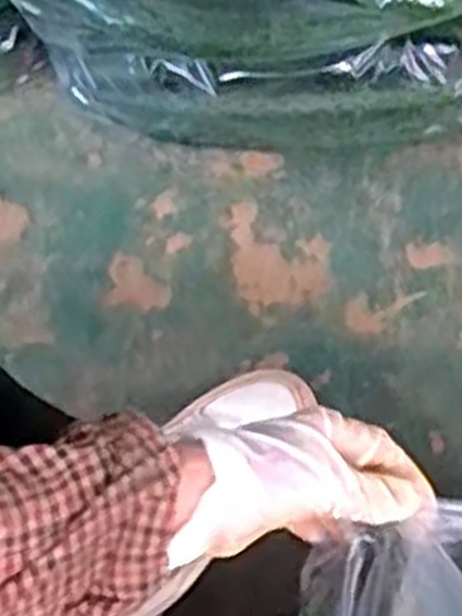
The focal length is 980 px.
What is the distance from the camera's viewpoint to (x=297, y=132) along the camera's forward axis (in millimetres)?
820

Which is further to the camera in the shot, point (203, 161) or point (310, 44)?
point (203, 161)

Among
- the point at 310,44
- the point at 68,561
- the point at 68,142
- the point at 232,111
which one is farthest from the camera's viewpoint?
the point at 68,142

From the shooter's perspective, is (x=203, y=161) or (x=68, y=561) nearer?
(x=68, y=561)

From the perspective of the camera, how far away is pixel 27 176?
2.937 ft

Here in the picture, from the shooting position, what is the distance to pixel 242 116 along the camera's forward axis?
2.652 ft

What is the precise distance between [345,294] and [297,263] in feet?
0.160

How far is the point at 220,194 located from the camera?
870 millimetres

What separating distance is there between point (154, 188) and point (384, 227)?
0.675ft

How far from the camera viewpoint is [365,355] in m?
0.789

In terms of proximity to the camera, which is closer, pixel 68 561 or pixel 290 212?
pixel 68 561

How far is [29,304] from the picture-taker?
0.831 metres

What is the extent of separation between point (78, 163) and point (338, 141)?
23.7 centimetres

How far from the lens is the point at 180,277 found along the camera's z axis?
0.824m

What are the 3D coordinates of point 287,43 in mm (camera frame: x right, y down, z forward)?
(42, -192, 718)

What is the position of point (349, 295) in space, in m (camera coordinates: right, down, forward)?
(0.100, -0.011, 0.821)

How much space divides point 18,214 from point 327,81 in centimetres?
29.5

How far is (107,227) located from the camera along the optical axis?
2.835 ft

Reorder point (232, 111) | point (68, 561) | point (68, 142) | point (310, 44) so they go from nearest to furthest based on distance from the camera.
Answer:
point (68, 561) → point (310, 44) → point (232, 111) → point (68, 142)

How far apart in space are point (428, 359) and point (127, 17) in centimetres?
34.8

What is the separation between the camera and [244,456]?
16.39 inches

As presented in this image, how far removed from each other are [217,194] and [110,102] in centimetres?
11.9

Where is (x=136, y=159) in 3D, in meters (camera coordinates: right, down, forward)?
(-0.083, -0.132, 0.889)
